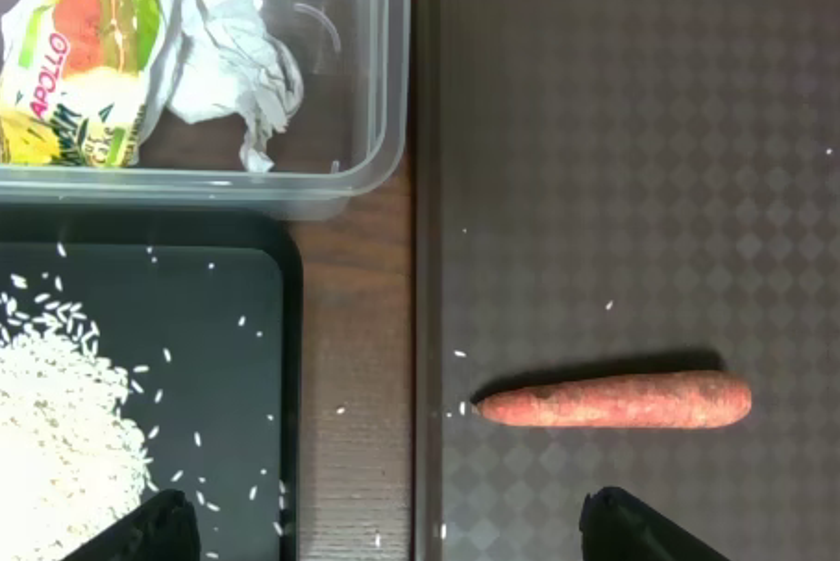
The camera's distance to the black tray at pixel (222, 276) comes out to 278 mm.
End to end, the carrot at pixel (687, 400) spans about 124 mm.
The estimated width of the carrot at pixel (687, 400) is 23 mm.
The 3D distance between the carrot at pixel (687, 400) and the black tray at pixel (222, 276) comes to 221 mm.
